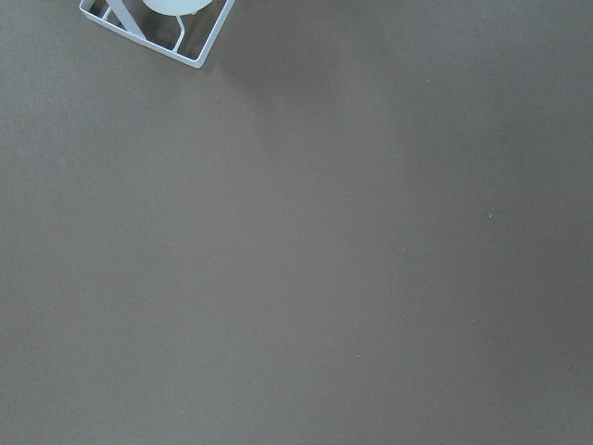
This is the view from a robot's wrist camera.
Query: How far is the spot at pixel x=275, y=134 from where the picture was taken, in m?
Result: 0.423 m
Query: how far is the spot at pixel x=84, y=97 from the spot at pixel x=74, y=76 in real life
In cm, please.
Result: 2.5 cm
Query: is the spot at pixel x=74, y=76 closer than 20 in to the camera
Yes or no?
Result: yes
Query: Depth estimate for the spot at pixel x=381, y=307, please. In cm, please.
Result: 40.6 cm
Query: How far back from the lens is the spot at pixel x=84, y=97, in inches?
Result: 16.8 in
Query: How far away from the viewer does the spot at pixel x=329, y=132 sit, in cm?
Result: 42.3 cm
